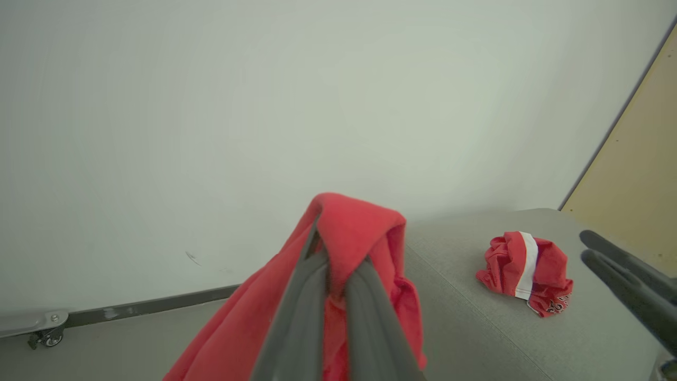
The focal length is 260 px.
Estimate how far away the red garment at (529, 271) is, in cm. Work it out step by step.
True size: about 13.1 cm
Opposite edges: (516, 297), (547, 240)
Apparent size = sqrt((547 - 516)^2 + (297 - 240)^2) = 65 px
Depth = focal length * true size / apparent size = 260 * 13.1 / 65 = 52.4 cm
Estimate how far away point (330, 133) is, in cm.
71.8
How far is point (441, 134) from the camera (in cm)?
90.2
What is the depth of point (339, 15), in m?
0.585
